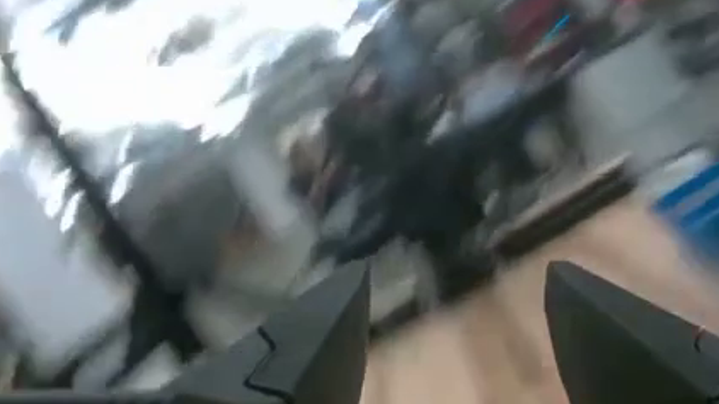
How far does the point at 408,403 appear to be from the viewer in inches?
22.67

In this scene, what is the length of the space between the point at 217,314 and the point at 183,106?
1231 mm

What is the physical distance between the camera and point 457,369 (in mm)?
578

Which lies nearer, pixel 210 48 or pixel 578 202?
pixel 578 202

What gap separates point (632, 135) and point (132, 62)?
166.8 cm

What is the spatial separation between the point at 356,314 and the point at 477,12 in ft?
6.255

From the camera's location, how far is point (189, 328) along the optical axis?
791 millimetres

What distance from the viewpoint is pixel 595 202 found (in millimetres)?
748

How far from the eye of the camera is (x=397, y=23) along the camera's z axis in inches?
71.51

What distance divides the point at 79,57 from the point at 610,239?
1.780 metres

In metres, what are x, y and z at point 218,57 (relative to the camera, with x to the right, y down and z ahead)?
(-0.461, -0.480, 1.865)

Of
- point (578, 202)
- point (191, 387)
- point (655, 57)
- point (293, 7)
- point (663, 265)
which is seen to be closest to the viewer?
point (191, 387)

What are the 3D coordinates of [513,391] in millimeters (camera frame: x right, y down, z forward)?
(136, 167, 480)

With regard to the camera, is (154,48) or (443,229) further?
(154,48)

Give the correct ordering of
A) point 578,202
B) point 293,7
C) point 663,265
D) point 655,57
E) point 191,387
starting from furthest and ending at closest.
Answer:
point 293,7, point 578,202, point 655,57, point 663,265, point 191,387

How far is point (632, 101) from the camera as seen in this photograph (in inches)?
24.76

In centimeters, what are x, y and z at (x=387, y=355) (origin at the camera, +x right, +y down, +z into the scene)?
(3.8, 20.0, 72.5)

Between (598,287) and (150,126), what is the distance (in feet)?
6.367

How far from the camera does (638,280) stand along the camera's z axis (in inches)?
20.43

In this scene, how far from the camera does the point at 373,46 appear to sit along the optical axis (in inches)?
71.60

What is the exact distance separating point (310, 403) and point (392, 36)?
184.6 centimetres

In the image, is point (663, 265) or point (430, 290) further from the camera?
point (430, 290)

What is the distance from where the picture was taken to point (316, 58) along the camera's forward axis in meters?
1.843
